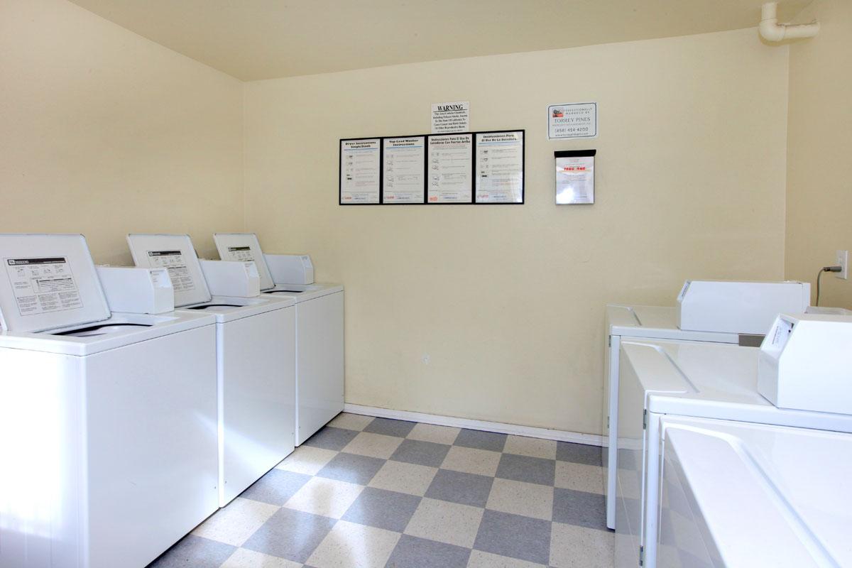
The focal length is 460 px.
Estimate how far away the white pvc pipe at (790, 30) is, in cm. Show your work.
Opposite edges: (758, 24), (820, 24)
Physical size ≈ 29.5 cm
Size in the image = 820 − 758 = 62 px
Distance = focal length × physical size / size in the image = 460 × 29.5 / 62 = 218.9 cm
